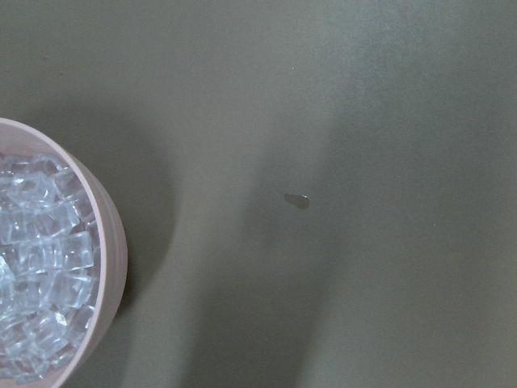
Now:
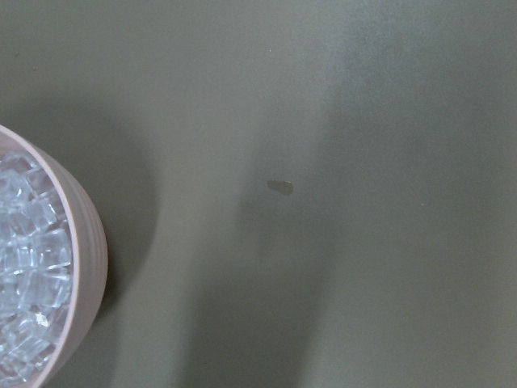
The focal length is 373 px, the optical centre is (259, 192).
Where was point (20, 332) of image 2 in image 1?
[40, 330]
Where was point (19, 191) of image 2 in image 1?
[46, 192]
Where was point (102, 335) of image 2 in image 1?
[116, 337]
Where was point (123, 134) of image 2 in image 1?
[145, 141]
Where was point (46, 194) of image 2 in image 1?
[72, 196]
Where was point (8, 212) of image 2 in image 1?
[34, 212]
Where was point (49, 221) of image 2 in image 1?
[73, 223]
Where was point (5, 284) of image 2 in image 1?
[28, 283]
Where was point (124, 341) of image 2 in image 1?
[137, 343]
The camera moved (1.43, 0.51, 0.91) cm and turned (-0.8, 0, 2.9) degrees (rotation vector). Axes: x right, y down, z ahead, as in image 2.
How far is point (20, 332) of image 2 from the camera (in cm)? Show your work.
In image 1: (40, 330)
Lens distortion: small
With the camera's turn undone = (40, 330) rotated by (0.8, 0, -2.9) degrees = (48, 335)
Shift in x = 48 − 20 = 28 px
Pixels from centre = 48 − 259 = -211 px
Depth = (focal length × move right − pixels from centre × move ahead) ÷ shift = (373 × 1.43 − (-211) × 0.91) ÷ 28 = (533.39 − (-192.01)) ÷ 28 = 725.4 ÷ 28 = 25.9 cm
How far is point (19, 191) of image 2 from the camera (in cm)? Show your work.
In image 1: (46, 192)
Lens distortion: small
With the camera's turn undone = (46, 192) rotated by (0.8, 0, -2.9) degrees = (46, 198)
Shift in x = 46 − 19 = 27 px
Pixels from centre = 46 − 259 = -213 px
Depth = (focal length × move right − pixels from centre × move ahead) ÷ shift = (373 × 1.43 − (-213) × 0.91) ÷ 27 = (533.39 − (-193.83)) ÷ 27 = 727.22 ÷ 27 = 26.9 cm
